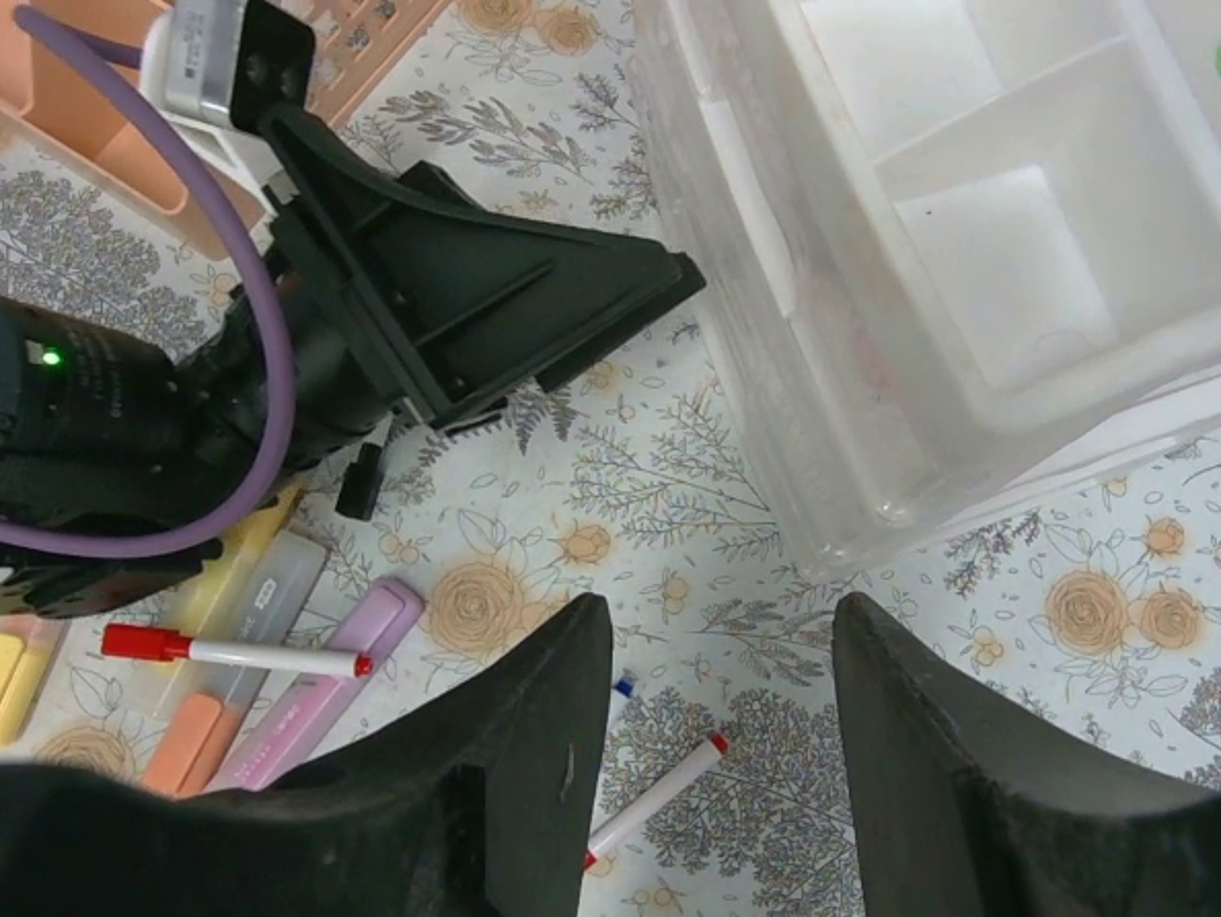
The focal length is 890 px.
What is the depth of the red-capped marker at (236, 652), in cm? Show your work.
Real size: about 10.5 cm
Edges: (102, 638), (372, 668)
Size in pixels = sqrt((372 - 102)^2 + (668 - 638)^2) = 272 px
Depth = focal length * real size / size in pixels = 890 * 10.5 / 272 = 34.4 cm
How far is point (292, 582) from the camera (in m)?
0.38
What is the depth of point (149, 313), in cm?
40.8
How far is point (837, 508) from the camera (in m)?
0.30
